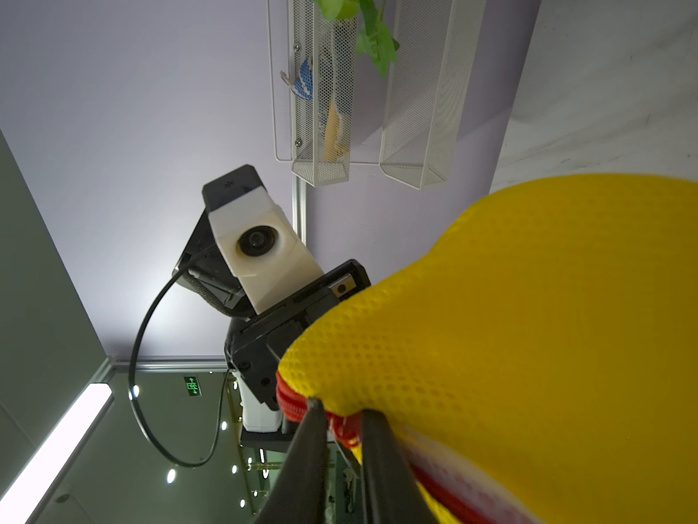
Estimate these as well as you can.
Query: As seen in the photo, which lies farther from the camera: pixel x=614, y=56 or pixel x=104, y=39? Answer in a sentence.
Result: Pixel x=104, y=39 is the farther one.
Query: As seen in the photo, which lies farther from the camera: pixel x=686, y=100 or pixel x=309, y=219? Answer in a sentence.
Result: Pixel x=309, y=219 is the farther one.
Query: As seen in the photo, which lies farther from the camera: pixel x=640, y=53 or pixel x=509, y=106? Answer in a sentence.
Result: Pixel x=509, y=106 is the farther one.
Query: I want to know how far pixel x=9, y=270 is from the camera. Tell me briefly.
Result: 159.5 cm from the camera.
Query: I need the actual distance from pixel x=614, y=56 to pixel x=686, y=100, not the on-screen one. Tell me briefly.
Result: Roughly 10.9 cm in a straight line.
Query: How far are pixel x=9, y=270 and pixel x=509, y=106 from each other? Answer in a sentence.
Result: It comes to 246.5 cm.
